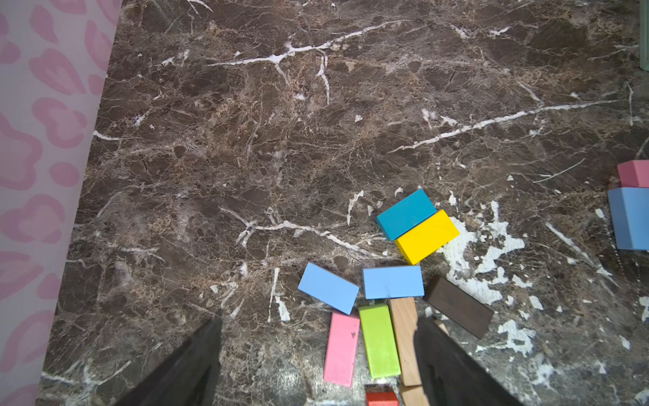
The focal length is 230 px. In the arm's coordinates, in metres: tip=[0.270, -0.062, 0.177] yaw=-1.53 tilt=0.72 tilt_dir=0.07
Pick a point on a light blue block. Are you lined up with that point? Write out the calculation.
Light blue block: at (321, 284)
Where the gripper would land if lowered straight down: (320, 290)
Error right in the image ≈ 0.000 m
Error up in the image ≈ 0.007 m
Image right, in the arm's axes = (cos(yaw), sin(yaw)) = (cos(-1.53), sin(-1.53)) = (0.041, -0.999)
Image up, in the arm's axes = (-sin(yaw), cos(yaw)) = (0.999, 0.041)
Move = error right * image right + error up * image up = 0.000 * (0.041, -0.999) + 0.007 * (0.999, 0.041) = (0.007, 0.000) m
Target = tip + move = (0.270, -0.062) + (0.007, 0.000) = (0.277, -0.062) m
Distance to move = sqrt(0.007^2 + 0.000^2) = 0.007 m
Lined up (within 0.02 m)? 0.007 < 0.02, so yes
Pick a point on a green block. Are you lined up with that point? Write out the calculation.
Green block: at (375, 315)
Where the gripper would land if lowered straight down: (320, 290)
Error right in the image ≈ 0.055 m
Error up in the image ≈ -0.021 m
Image right, in the arm's axes = (cos(yaw), sin(yaw)) = (cos(-1.53), sin(-1.53)) = (0.041, -0.999)
Image up, in the arm's axes = (-sin(yaw), cos(yaw)) = (0.999, 0.041)
Move = error right * image right + error up * image up = 0.055 * (0.041, -0.999) + (-0.021) * (0.999, 0.041) = (-0.019, -0.056) m
Target = tip + move = (0.270, -0.062) + (-0.019, -0.056) = (0.251, -0.118) m
Distance to move = sqrt((-0.019)^2 + (-0.056)^2) = 0.059 m
Lined up (within 0.02 m)? 0.059 >= 0.02, so no
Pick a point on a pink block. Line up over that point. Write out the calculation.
Pink block: at (343, 333)
Where the gripper would land if lowered straight down: (320, 290)
Error right in the image ≈ 0.022 m
Error up in the image ≈ -0.038 m
Image right, in the arm's axes = (cos(yaw), sin(yaw)) = (cos(-1.53), sin(-1.53)) = (0.041, -0.999)
Image up, in the arm's axes = (-sin(yaw), cos(yaw)) = (0.999, 0.041)
Move = error right * image right + error up * image up = 0.022 * (0.041, -0.999) + (-0.038) * (0.999, 0.041) = (-0.037, -0.024) m
Target = tip + move = (0.270, -0.062) + (-0.037, -0.024) = (0.233, -0.086) m
Distance to move = sqrt((-0.037)^2 + (-0.024)^2) = 0.044 m
Lined up to begin with (within 0.02 m)? 0.044 >= 0.02, so no
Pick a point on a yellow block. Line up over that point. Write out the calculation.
Yellow block: at (436, 231)
Where the gripper would land if lowered straight down: (320, 290)
Error right in the image ≈ 0.124 m
Error up in the image ≈ 0.057 m
Image right, in the arm's axes = (cos(yaw), sin(yaw)) = (cos(-1.53), sin(-1.53)) = (0.041, -0.999)
Image up, in the arm's axes = (-sin(yaw), cos(yaw)) = (0.999, 0.041)
Move = error right * image right + error up * image up = 0.124 * (0.041, -0.999) + 0.057 * (0.999, 0.041) = (0.062, -0.122) m
Target = tip + move = (0.270, -0.062) + (0.062, -0.122) = (0.332, -0.184) m
Distance to move = sqrt(0.062^2 + (-0.122)^2) = 0.137 m
Lined up to begin with (within 0.02 m)? 0.137 >= 0.02, so no
